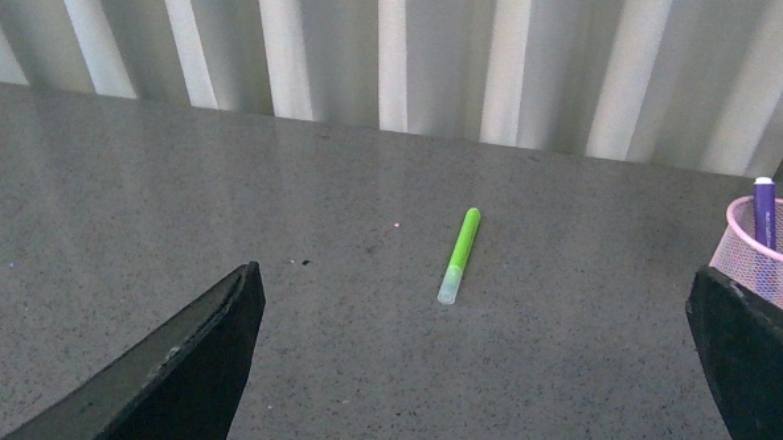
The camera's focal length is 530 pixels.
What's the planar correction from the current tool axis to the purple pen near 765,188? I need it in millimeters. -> It's 278 mm right and 160 mm down.
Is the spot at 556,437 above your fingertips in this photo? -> No.
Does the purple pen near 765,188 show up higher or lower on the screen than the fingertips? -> In the photo, the purple pen near 765,188 appears higher than the fingertips.
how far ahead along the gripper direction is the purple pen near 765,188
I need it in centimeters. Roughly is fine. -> The purple pen near 765,188 is 30 cm ahead.
